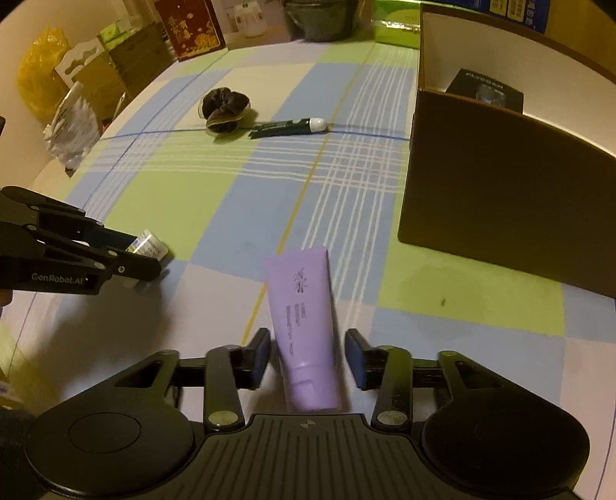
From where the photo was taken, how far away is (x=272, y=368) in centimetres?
16.6

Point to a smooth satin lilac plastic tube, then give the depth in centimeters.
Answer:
[304,319], 14.3 centimeters

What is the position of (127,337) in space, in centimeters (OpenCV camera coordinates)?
(-14.3, 5.7, 19.4)

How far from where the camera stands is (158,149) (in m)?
0.313

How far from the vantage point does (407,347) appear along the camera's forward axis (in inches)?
6.40

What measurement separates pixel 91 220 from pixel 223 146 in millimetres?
163

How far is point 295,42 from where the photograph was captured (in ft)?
1.361

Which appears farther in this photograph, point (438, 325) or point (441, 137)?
point (438, 325)

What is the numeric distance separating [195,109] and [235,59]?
0.580 feet

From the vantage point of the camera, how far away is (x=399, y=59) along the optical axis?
33.5 cm

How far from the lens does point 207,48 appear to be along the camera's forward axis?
1.476ft

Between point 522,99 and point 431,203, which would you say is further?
point 522,99

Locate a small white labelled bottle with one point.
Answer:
(151, 246)

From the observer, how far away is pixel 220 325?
0.188 metres

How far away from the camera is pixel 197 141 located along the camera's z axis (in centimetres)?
30.1

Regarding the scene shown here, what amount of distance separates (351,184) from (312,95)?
162 mm

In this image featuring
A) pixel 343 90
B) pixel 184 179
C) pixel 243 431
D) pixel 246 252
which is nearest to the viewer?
pixel 243 431

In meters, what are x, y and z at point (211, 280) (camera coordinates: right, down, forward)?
(-0.070, 0.010, 0.206)

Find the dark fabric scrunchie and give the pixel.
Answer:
(224, 110)

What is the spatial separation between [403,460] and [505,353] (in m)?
0.151
